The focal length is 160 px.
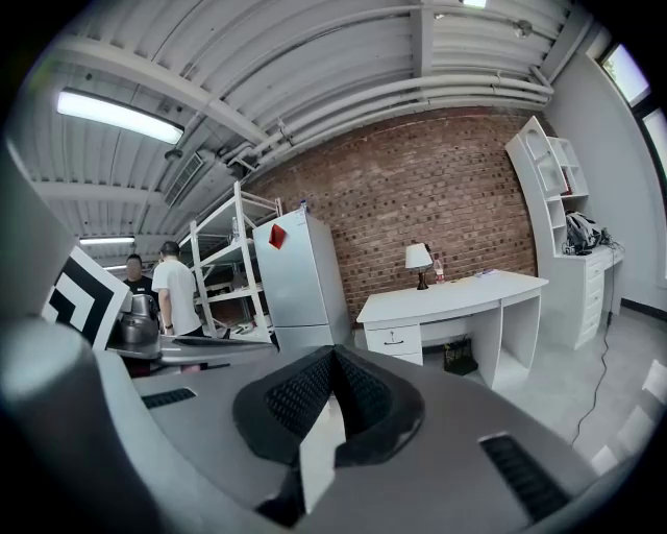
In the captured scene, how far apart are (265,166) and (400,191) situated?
169.1 centimetres

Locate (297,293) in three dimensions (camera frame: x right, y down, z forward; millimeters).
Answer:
(-262, 181, 1101)

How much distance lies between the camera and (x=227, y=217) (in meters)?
1.45

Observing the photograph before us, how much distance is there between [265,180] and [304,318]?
1.84m

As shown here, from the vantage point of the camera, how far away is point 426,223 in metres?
1.30

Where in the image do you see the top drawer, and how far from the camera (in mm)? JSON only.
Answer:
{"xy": [393, 337], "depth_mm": 838}

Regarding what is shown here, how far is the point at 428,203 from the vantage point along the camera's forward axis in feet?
4.17

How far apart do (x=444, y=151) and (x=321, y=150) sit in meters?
1.31

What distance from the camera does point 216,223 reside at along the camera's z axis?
149.1 cm

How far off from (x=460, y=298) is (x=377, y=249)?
84.7 centimetres

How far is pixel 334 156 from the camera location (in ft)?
4.99

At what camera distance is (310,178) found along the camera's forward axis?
1634 mm

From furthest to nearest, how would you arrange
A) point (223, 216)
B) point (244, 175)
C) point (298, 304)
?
point (244, 175) > point (223, 216) > point (298, 304)

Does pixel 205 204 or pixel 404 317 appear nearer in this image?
pixel 404 317

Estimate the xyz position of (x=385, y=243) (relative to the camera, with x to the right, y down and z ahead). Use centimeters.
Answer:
(48.3, -23.5, 144.1)

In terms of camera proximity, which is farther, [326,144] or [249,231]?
[249,231]

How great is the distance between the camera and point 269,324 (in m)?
1.39

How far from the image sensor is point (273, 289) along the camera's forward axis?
1.17 metres
